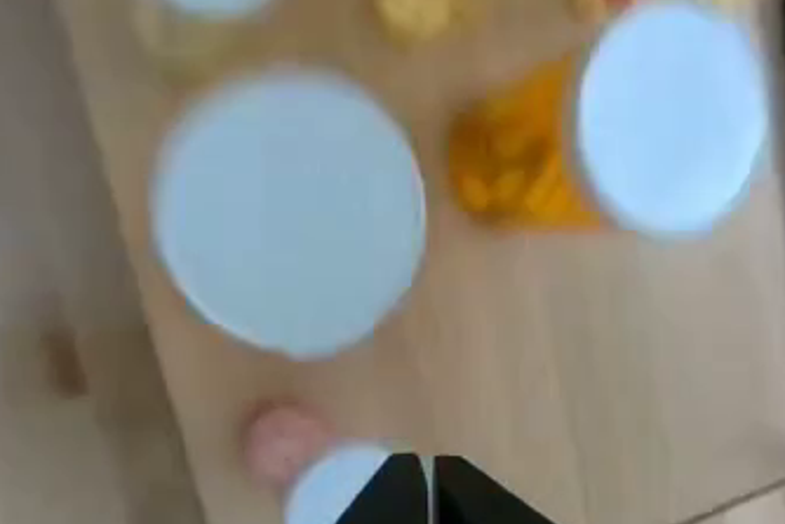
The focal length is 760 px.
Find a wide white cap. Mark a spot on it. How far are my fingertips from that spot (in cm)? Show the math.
Where the fingertips would meet: at (448, 499), depth: about 10.9 cm
Wide white cap: at (287, 175), depth: about 12.2 cm
Forward = object depth - fingertip depth = 12.2 - 10.9 = 1.3 cm
Right of the fingertips: about -2.5 cm
Down from the fingertips: about -5.0 cm
Distance = sqrt(forward^2 + right^2 + down^2) = sqrt(1.3^2 + (-2.5)^2 + (-5.0)^2) = 5.7 cm
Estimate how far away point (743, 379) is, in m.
0.244
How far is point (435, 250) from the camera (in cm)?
20.4
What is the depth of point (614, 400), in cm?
22.9
